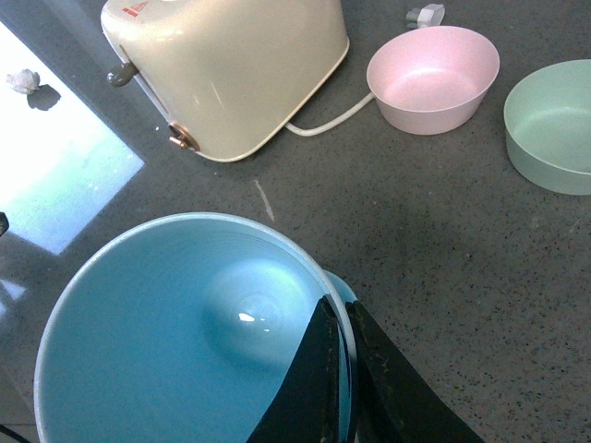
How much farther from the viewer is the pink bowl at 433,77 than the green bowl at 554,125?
~2.3 in
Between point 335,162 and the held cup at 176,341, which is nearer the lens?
The held cup at 176,341
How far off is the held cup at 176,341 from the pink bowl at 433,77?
~14.3 in
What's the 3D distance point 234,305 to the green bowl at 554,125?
~12.8 in
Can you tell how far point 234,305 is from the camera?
~6.3 in
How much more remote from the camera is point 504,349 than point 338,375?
~7.2 in
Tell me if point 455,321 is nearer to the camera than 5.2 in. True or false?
False
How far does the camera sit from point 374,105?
~15.4 in
